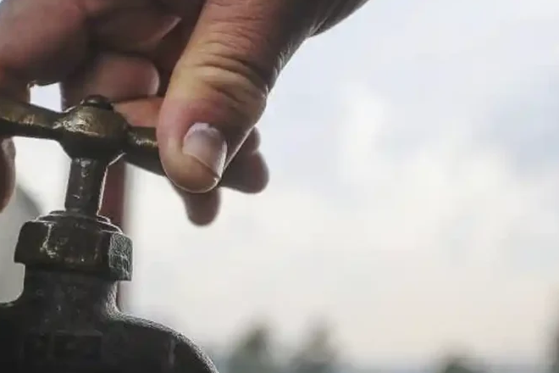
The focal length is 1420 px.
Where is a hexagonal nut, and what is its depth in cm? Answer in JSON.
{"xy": [76, 247], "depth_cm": 33.8}
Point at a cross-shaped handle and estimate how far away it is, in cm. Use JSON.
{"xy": [76, 137], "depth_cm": 34.4}
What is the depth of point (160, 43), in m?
0.476
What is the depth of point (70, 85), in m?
0.467
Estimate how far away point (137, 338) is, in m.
0.341
